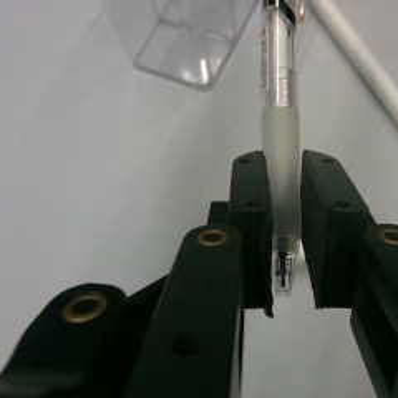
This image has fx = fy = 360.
As seen in the photo, which lies farther from the camera: the marker located at 377,77 or the point at 15,90?
(A) the marker located at 377,77 (B) the point at 15,90
B
As seen in the photo, which lies farther from the camera: the point at 161,186 or the organiser located at 186,37?
(A) the point at 161,186 (B) the organiser located at 186,37
B
As seen in the photo, which lies farther from the camera: the point at 189,200 or the point at 155,44?
(A) the point at 155,44 (B) the point at 189,200
A
As seen in the photo, which lies farther from the camera: the point at 67,266 or the point at 35,70?
(A) the point at 67,266 (B) the point at 35,70
B
